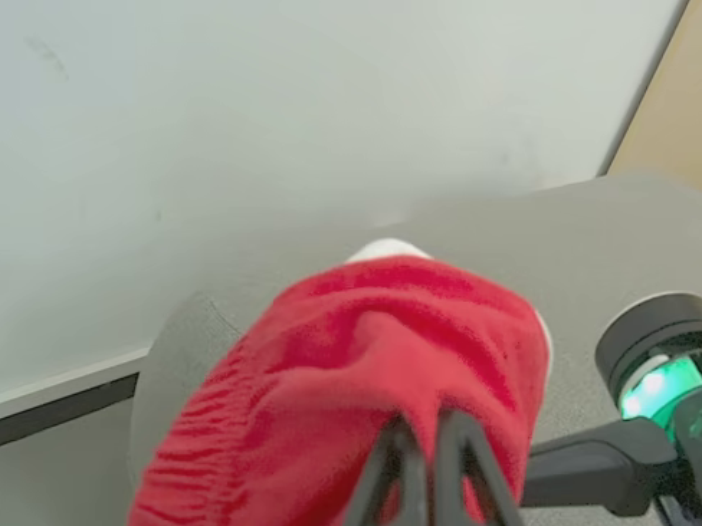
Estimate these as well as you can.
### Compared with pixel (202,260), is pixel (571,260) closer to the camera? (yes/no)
yes

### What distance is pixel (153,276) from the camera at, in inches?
34.2 inches

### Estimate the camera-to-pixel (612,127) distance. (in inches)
68.1 inches

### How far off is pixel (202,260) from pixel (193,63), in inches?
9.7 inches

